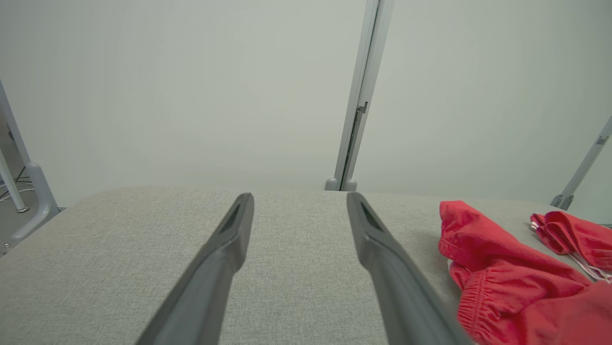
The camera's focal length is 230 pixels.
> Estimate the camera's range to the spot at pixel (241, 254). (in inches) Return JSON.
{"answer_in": 3.3}
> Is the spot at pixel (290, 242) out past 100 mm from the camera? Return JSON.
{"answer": true}
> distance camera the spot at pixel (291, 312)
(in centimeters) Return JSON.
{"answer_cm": 22.5}
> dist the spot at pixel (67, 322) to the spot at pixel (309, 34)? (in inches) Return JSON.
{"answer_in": 27.5}
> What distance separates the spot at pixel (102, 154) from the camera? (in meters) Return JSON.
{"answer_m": 0.711}
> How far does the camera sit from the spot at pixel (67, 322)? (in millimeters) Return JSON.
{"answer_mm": 195}
